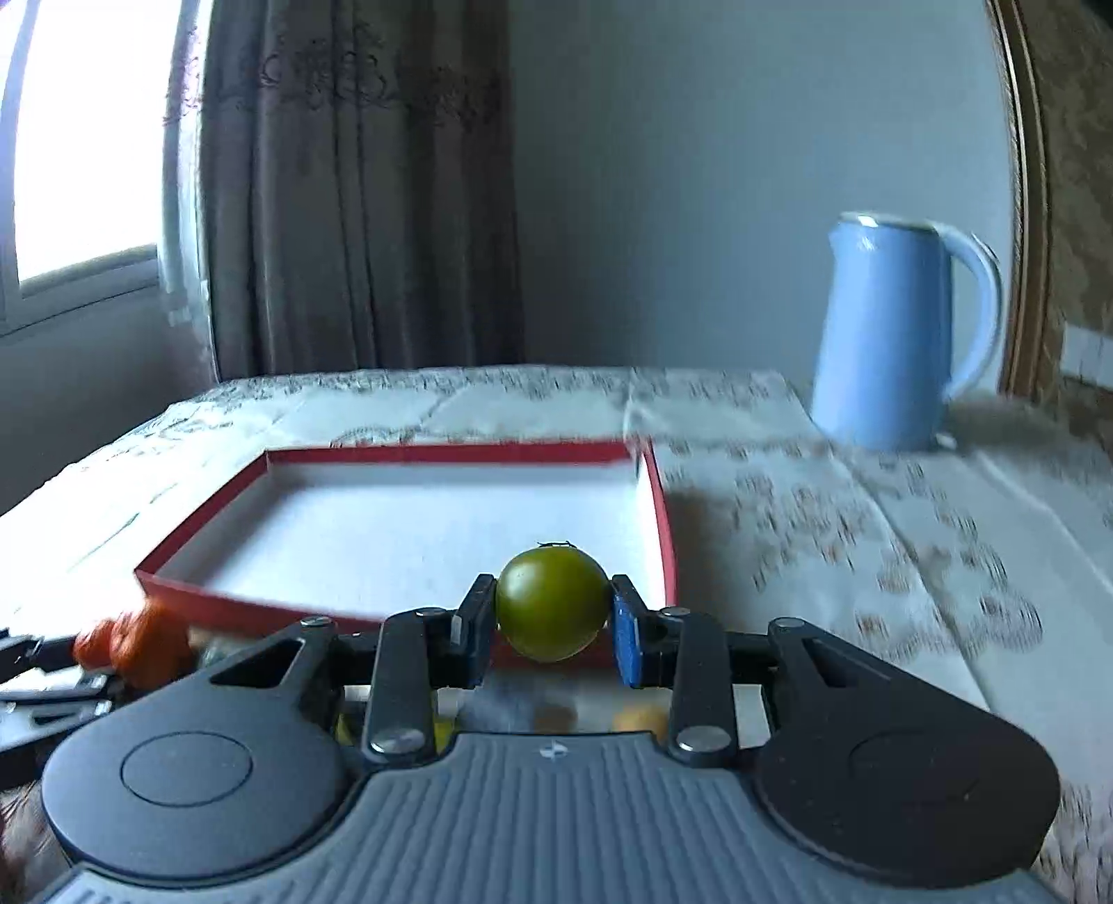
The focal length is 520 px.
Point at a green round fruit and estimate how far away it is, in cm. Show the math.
Position in the image: (554, 591)
Edges: (553, 544), (553, 661)
Size in pixels = 661 - 544 = 117 px
True size ~ 3.0 cm
Depth = focal length * true size / size in pixels = 520 * 3.0 / 117 = 13.3 cm
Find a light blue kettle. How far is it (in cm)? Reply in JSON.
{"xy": [887, 384], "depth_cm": 42.3}
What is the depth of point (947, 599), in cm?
24.3
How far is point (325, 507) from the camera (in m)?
0.371
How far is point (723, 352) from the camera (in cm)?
115.7
